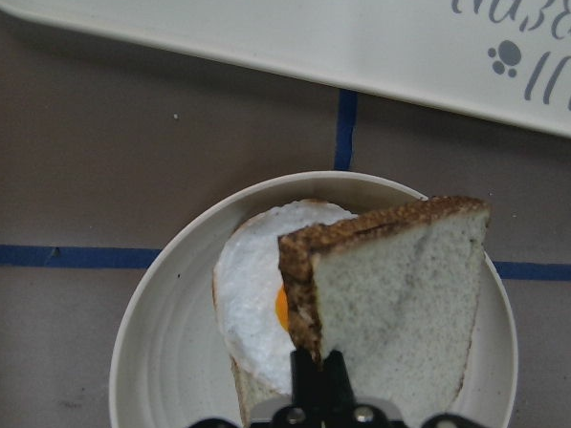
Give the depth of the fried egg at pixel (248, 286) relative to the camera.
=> The fried egg at pixel (248, 286) sits about 19.8 centimeters away.
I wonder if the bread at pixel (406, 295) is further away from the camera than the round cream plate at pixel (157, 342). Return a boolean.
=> False
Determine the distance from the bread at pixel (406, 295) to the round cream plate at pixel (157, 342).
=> Estimated: 11.5 centimeters.
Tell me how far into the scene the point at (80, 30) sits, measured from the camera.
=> It's 19.9 centimeters away.
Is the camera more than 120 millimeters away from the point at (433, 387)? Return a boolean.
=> True
